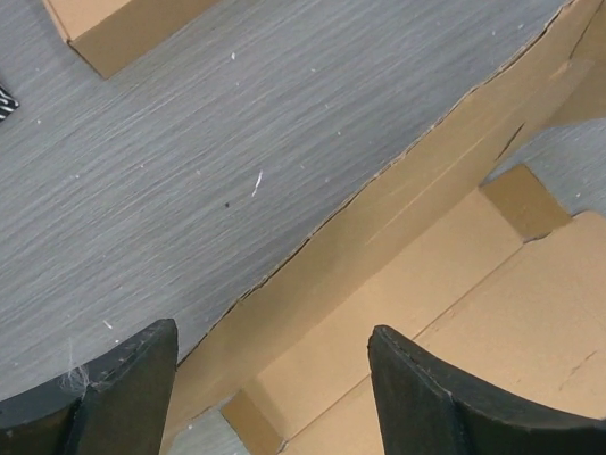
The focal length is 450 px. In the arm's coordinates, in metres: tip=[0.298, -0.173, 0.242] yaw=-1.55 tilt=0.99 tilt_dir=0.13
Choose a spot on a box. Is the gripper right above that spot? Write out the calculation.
Box: pixel (109, 33)
Spot straight below the gripper: (315, 322)
Error right in the image ≈ -0.172 m
Error up in the image ≈ 0.244 m
Image right, in the arm's axes = (cos(yaw), sin(yaw)) = (cos(-1.55), sin(-1.55)) = (0.021, -1.000)
Image up, in the arm's axes = (-sin(yaw), cos(yaw)) = (1.000, 0.021)
Move = error right × image right + error up × image up = -0.172 × (0.021, -1.000) + 0.244 × (1.000, 0.021) = (0.240, 0.177) m
Target = tip + move = (0.298, -0.173) + (0.240, 0.177) = (0.538, 0.004) m
Distance to move = √(0.240² + 0.177²) = 0.298 m
Lined up (within 0.02 m)? 0.298 ≥ 0.02, so no
